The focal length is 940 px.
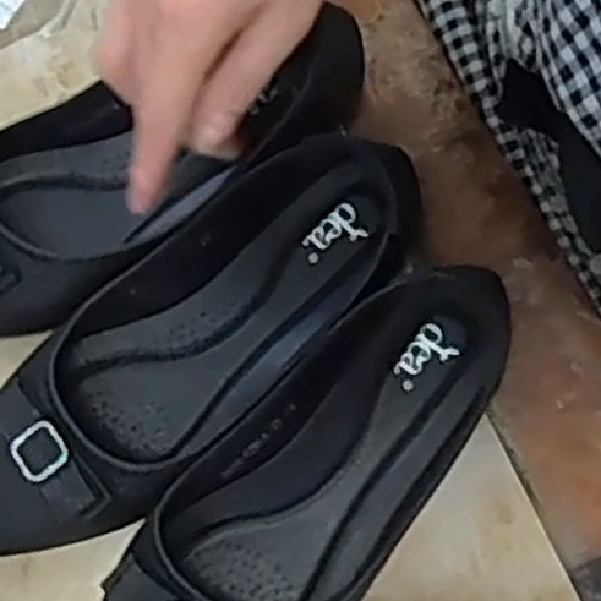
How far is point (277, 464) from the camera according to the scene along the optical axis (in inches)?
16.33

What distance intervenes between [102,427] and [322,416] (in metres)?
0.098

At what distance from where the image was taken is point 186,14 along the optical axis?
32.7 cm

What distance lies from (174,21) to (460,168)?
178 mm

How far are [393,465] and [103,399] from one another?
0.132 m

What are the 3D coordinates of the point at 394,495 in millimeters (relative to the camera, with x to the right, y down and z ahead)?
(41, 85, 413)

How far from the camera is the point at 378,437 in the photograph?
41.6 centimetres

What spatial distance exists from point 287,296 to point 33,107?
0.157 m

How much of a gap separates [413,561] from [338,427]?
0.224ft

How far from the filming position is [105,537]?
0.417m

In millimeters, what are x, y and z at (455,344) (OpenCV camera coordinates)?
(69, 19, 416)

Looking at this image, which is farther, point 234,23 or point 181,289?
point 181,289

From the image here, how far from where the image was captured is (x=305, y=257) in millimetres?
426

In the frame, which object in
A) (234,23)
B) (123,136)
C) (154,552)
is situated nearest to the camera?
(234,23)

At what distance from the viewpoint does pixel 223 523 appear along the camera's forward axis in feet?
1.360

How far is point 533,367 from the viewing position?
438 millimetres

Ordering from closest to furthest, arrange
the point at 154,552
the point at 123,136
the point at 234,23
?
the point at 234,23 < the point at 154,552 < the point at 123,136

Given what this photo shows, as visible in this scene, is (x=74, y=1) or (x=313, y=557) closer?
(x=313, y=557)

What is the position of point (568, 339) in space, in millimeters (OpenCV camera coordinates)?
(127, 18, 441)

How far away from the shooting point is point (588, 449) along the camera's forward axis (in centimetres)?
43.4

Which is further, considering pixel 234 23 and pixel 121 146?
pixel 121 146

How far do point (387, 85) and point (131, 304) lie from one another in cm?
16.3

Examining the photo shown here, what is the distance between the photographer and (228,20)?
1.090 feet
